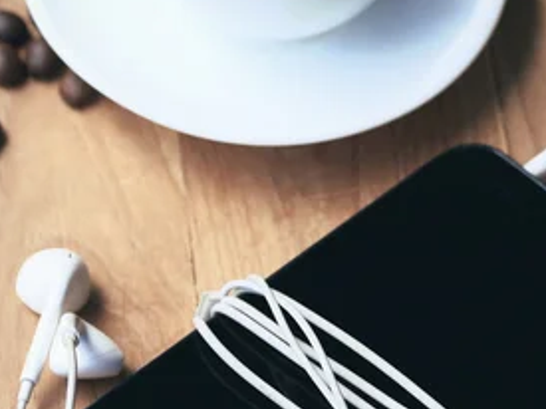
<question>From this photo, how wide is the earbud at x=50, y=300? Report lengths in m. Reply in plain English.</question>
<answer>From the image, the width of the earbud at x=50, y=300 is estimated at 0.017 meters.</answer>
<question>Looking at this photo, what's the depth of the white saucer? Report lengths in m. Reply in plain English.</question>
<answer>The white saucer has a depth from the camera of 0.549 meters.</answer>
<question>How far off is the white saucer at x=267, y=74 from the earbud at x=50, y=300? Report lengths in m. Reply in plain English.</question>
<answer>The straight-line distance between the earbud at x=50, y=300 and the white saucer at x=267, y=74 is 0.084 meters.</answer>
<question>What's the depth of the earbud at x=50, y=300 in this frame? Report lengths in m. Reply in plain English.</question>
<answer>The depth of the earbud at x=50, y=300 is 0.517 meters.</answer>
